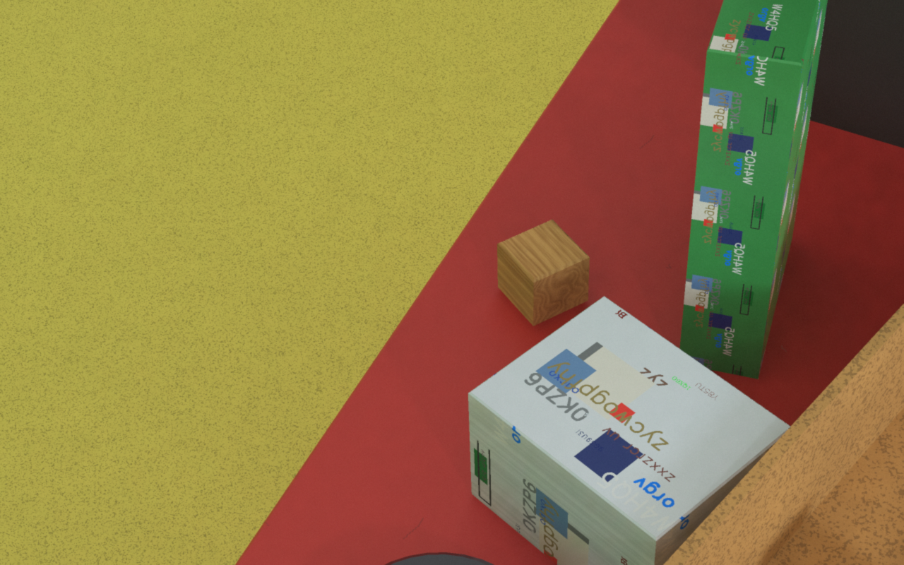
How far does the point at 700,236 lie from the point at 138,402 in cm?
98.2

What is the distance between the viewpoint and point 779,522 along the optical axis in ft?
2.284

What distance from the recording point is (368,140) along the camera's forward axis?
188.5 centimetres

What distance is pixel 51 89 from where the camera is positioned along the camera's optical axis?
1966mm

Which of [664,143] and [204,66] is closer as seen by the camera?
[664,143]

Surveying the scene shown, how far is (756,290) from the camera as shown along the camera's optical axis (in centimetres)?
74.8

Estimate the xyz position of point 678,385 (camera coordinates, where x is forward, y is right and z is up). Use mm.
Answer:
(697, 91, -41)

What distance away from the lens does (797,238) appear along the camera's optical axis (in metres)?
0.852

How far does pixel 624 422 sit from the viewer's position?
684mm

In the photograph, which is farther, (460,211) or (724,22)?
(460,211)

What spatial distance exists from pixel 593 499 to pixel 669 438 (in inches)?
1.59

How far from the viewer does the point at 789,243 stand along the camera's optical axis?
32.98 inches

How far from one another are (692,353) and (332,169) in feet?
3.616

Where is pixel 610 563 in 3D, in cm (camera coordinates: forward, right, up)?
(68.0, 6.2, -11.1)

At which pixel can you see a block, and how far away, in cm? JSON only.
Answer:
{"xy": [543, 272], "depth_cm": 79.6}

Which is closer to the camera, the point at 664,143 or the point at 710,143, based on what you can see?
the point at 710,143

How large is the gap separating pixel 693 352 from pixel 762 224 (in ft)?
0.287

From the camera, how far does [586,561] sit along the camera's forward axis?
0.694 m
